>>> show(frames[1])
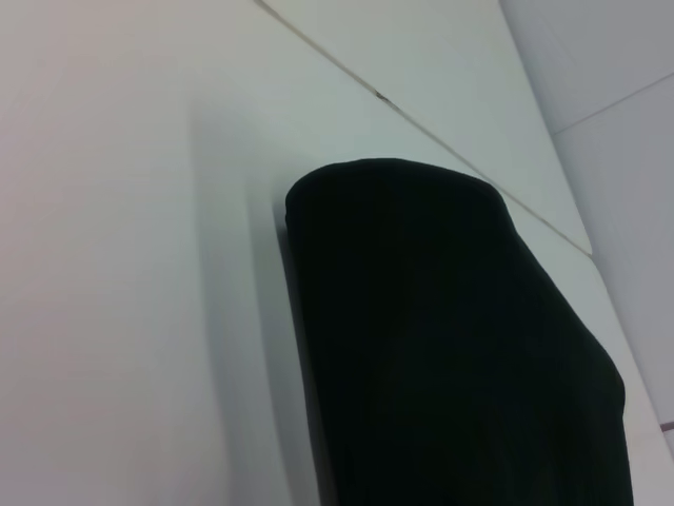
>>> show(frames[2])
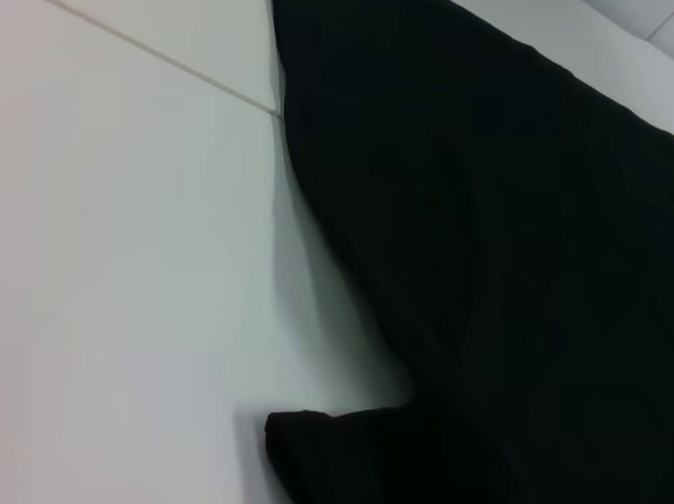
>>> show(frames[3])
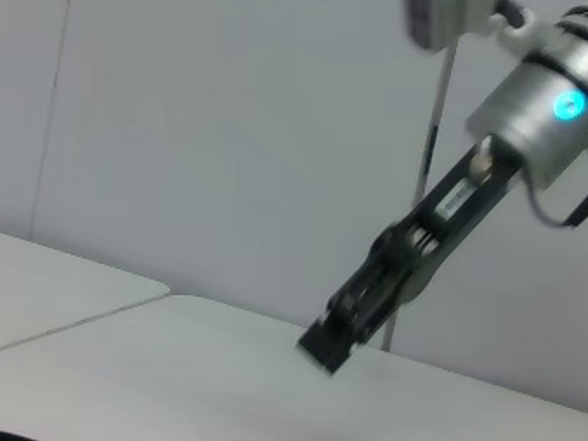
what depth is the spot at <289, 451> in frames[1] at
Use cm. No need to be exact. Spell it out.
Twenty-one centimetres
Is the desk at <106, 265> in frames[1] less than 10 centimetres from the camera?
No
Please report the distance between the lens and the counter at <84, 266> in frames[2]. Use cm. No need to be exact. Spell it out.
Twenty-two centimetres
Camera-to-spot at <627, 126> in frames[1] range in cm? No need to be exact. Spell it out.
Seventy-five centimetres
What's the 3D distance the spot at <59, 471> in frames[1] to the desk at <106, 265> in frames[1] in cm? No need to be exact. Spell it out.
Six centimetres
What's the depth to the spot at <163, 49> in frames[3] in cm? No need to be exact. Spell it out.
Ninety-five centimetres
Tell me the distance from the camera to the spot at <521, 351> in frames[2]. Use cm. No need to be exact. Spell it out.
Thirty-two centimetres
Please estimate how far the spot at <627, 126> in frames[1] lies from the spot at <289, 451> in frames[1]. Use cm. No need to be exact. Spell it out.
Sixty-nine centimetres
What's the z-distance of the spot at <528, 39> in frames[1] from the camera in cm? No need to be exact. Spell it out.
Eighty-five centimetres
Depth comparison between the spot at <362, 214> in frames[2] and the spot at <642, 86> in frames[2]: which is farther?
The spot at <642, 86> in frames[2]
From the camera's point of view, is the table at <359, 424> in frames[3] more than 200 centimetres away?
No
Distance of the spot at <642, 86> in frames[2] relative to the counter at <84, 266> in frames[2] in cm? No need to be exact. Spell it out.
Seventy centimetres
